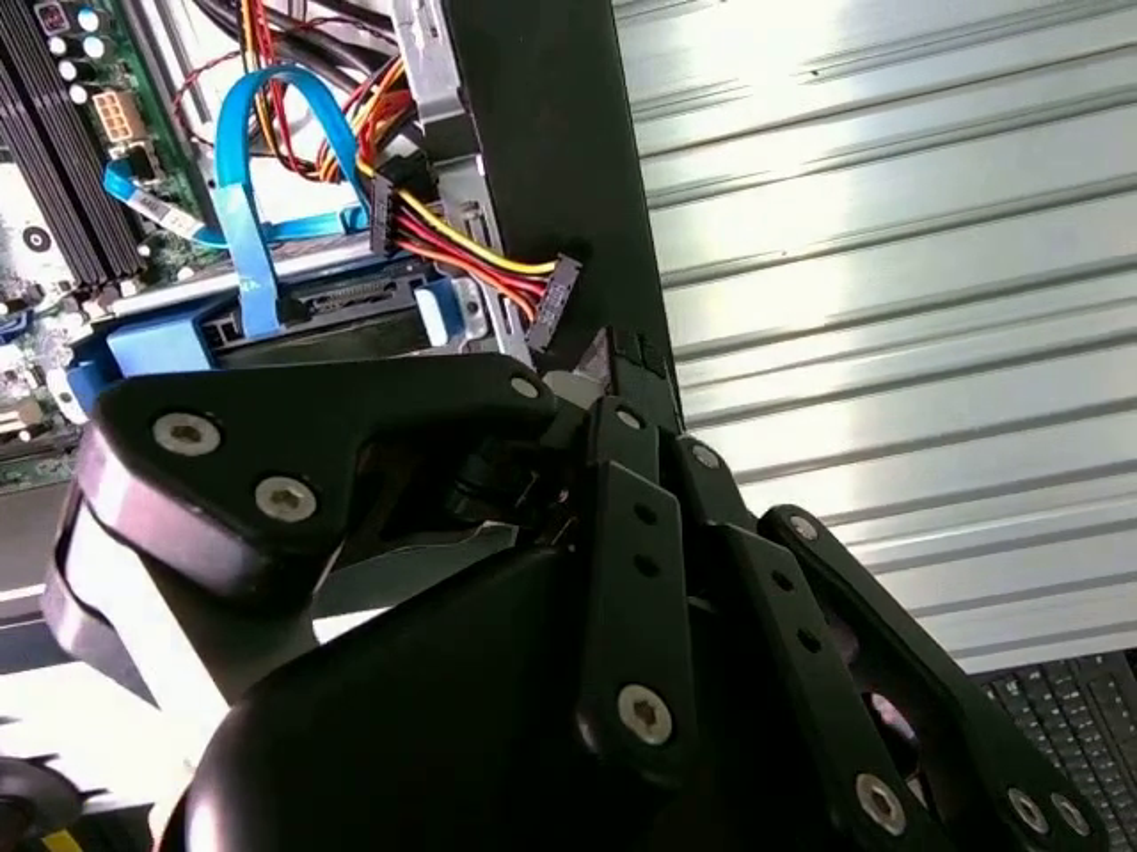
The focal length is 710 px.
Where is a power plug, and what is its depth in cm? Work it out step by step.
Position in the image: (548, 299)
Edges: (533, 348), (571, 260)
Size in pixels = sqrt((571 - 533)**2 + (348 - 260)**2) = 96 px
True size ~ 2.3 cm
Depth = focal length * true size / size in pixels = 710 * 2.3 / 96 = 17.0 cm
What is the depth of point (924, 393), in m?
0.375
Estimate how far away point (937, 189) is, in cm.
33.0
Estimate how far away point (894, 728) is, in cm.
9.7
